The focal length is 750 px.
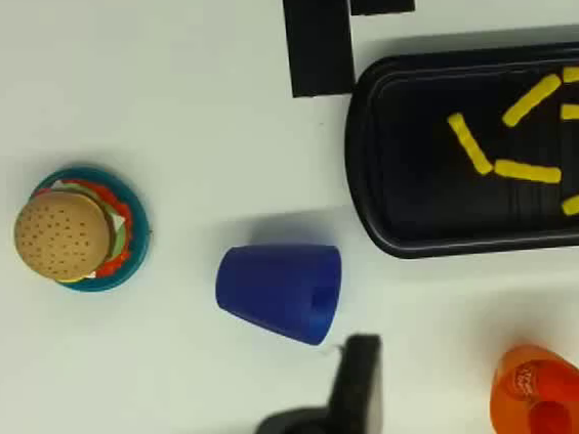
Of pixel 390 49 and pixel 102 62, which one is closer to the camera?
pixel 390 49

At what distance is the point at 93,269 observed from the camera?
593 millimetres

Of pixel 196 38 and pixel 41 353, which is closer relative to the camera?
pixel 196 38

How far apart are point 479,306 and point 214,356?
0.22 m

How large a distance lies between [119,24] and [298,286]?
246 mm

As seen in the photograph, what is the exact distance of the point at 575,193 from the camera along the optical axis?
566 mm

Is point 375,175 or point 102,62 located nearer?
point 375,175

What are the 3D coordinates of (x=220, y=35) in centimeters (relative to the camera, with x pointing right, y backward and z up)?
(-4.9, -60.7, 13.9)

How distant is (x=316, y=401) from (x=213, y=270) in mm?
138

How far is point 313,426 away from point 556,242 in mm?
480

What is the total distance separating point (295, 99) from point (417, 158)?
105 mm

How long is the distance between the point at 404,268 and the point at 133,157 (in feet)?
0.76

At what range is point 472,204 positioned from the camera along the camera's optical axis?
0.58 m

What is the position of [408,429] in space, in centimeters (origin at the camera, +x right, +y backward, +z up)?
(10.0, -62.3, -18.0)

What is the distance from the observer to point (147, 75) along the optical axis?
620 millimetres

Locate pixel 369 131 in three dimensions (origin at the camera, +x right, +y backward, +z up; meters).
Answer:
(0.062, -0.581, 0.066)

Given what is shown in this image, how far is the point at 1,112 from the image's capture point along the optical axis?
2.109 ft

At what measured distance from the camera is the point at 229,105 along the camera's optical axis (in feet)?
2.01

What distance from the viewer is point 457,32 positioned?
575 millimetres

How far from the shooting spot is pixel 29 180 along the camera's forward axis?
64.6 cm

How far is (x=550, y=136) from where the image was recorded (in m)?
0.57
